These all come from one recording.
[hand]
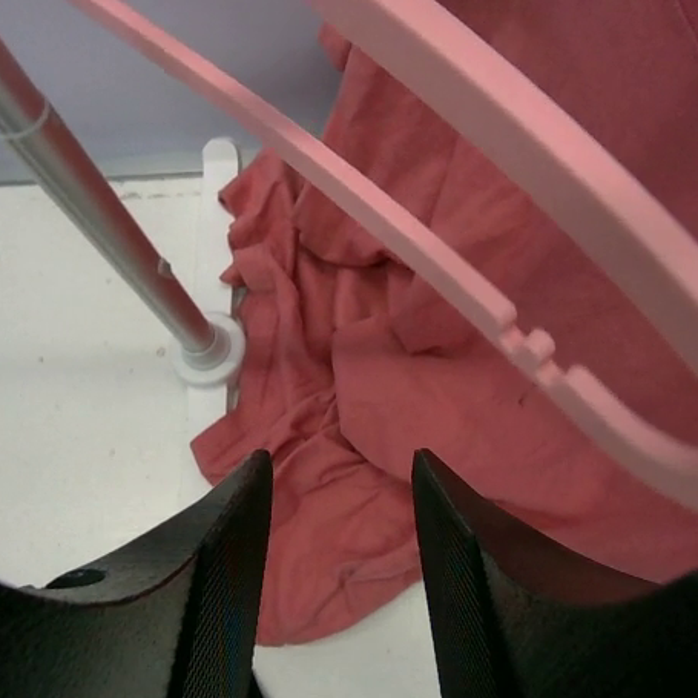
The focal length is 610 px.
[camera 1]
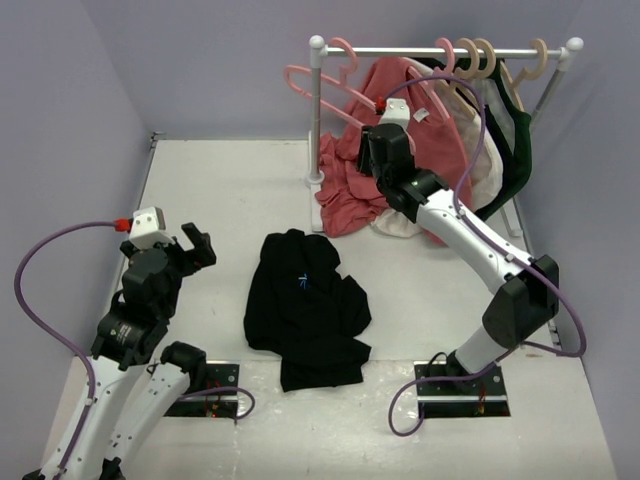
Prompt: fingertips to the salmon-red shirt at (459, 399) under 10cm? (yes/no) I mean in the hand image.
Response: no

